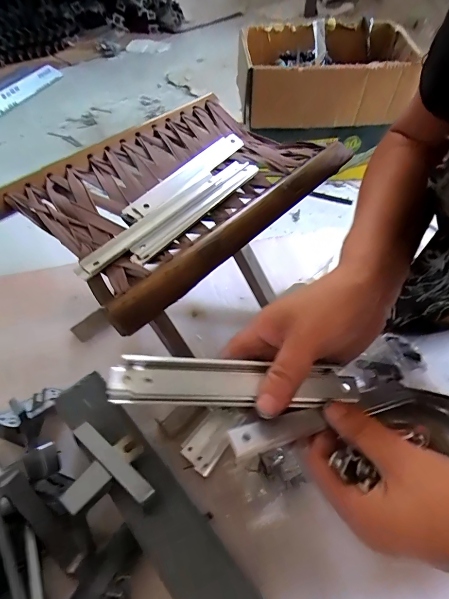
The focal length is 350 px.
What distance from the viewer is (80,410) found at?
367 mm

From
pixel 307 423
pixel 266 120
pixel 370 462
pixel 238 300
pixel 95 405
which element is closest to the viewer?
pixel 370 462

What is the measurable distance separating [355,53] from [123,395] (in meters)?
0.87

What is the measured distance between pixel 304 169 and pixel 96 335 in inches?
15.23

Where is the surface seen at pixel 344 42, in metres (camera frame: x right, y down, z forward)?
(0.256, -0.548, 0.741)

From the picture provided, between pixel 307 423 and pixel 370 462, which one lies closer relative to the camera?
pixel 370 462

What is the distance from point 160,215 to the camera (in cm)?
32.8

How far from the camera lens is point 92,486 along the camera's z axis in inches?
11.92

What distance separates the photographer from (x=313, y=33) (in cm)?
74.4

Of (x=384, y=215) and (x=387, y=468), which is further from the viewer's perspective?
(x=384, y=215)

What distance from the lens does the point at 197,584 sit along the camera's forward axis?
0.29 meters

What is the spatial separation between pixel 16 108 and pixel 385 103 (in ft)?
3.17

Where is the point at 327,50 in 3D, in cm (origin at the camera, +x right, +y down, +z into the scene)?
(21.7, -52.2, 72.9)

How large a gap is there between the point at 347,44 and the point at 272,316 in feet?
2.57

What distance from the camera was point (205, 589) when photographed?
286mm

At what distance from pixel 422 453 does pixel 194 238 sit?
226 millimetres

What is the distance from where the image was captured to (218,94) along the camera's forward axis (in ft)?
3.92

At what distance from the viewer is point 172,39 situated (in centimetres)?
135.9

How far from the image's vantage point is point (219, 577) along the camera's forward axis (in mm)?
292

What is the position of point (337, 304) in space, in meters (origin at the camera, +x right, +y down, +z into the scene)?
(0.075, 0.003, 0.229)

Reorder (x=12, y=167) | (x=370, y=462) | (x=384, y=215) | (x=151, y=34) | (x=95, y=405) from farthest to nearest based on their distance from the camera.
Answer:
(x=151, y=34)
(x=12, y=167)
(x=95, y=405)
(x=384, y=215)
(x=370, y=462)

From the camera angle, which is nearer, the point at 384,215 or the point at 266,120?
the point at 384,215

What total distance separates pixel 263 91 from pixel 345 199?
11.05 inches
